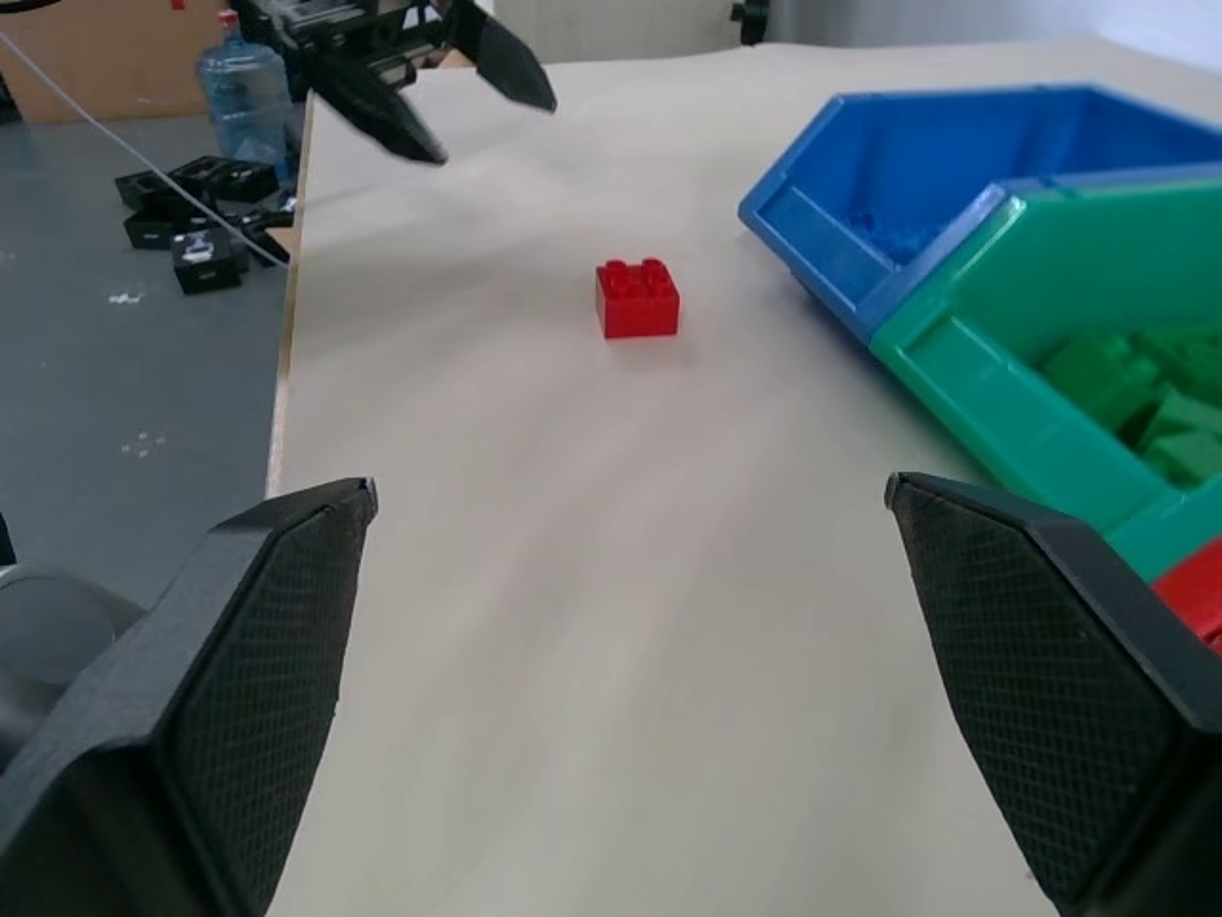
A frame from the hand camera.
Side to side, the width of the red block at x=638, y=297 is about 3.3 centimeters.
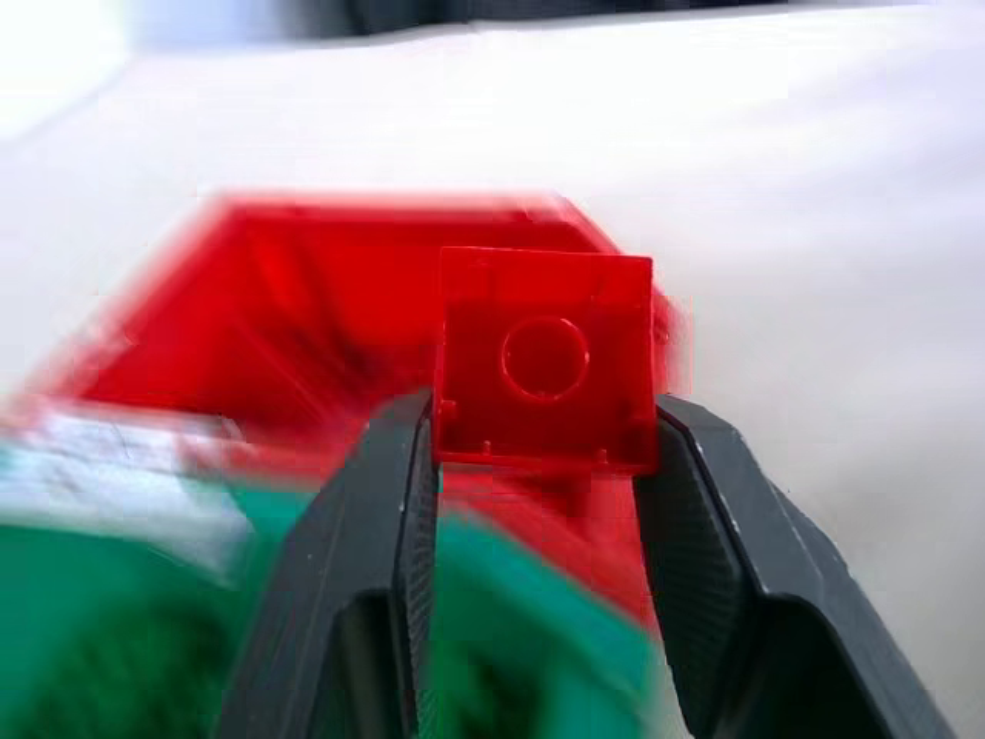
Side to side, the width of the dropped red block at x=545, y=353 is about 3.2 centimeters.
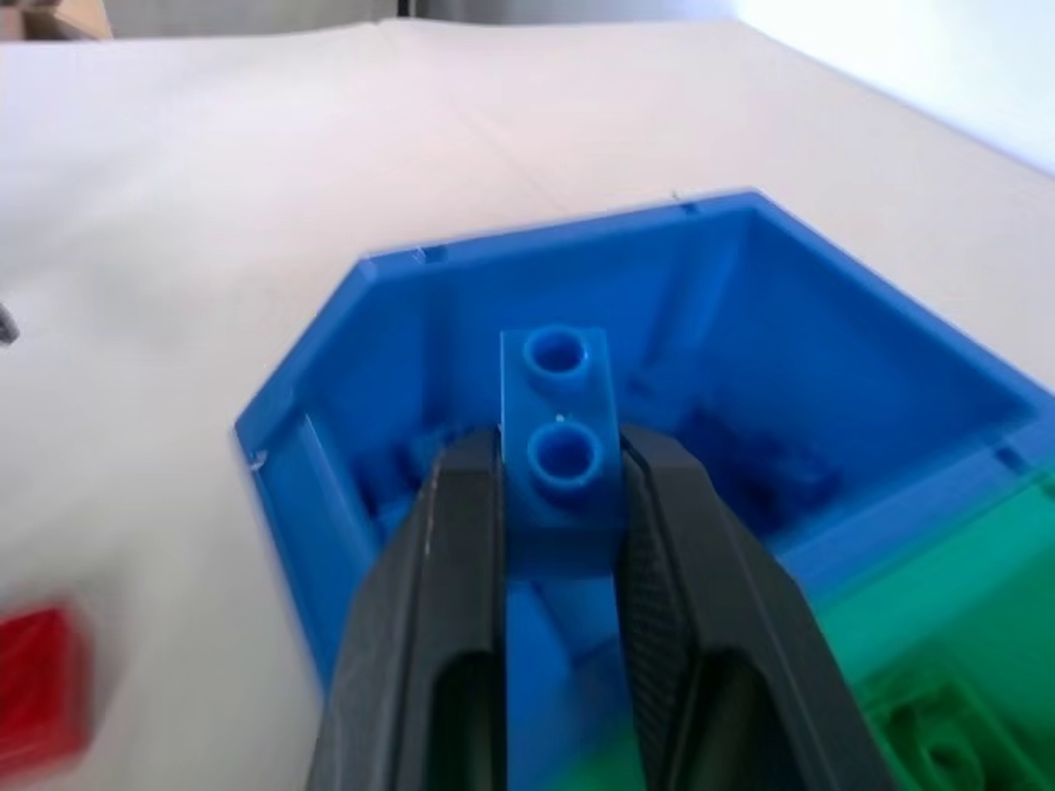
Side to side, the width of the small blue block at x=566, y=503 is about 1.5 centimeters.
